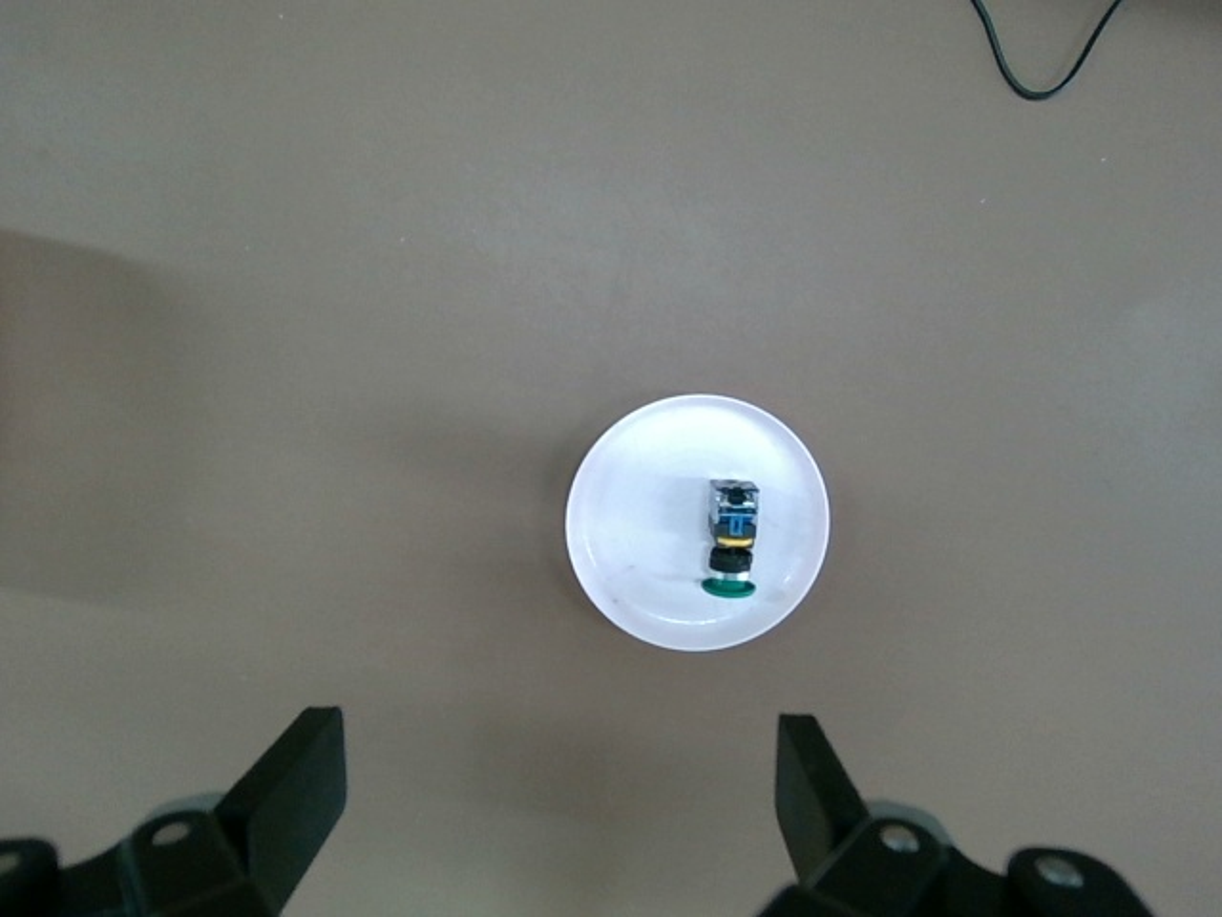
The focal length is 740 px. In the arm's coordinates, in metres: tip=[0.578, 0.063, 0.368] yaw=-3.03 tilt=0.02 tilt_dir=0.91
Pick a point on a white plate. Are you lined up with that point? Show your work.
White plate: pixel (638, 497)
Where the gripper would land: (603, 477)
Gap right in the image ≈ 0.025 m
Gap up in the image ≈ -0.015 m
Image right, in the arm's axes = (cos(yaw), sin(yaw)) = (cos(-3.03), sin(-3.03)) = (-0.994, -0.111)
Image up, in the arm's axes = (-sin(yaw), cos(yaw)) = (0.111, -0.994)
Move = gap right * image right + gap up * image up = 0.025 * (-0.994, -0.111) + (-0.015) * (0.111, -0.994) = (-0.027, 0.012) m
Target = tip + move = (0.578, 0.063) + (-0.027, 0.012) = (0.551, 0.075) m
Distance to move = sqrt((-0.027)^2 + 0.012^2) = 0.030 m
Lined up (within 0.02 m)? 0.030 >= 0.02, so no
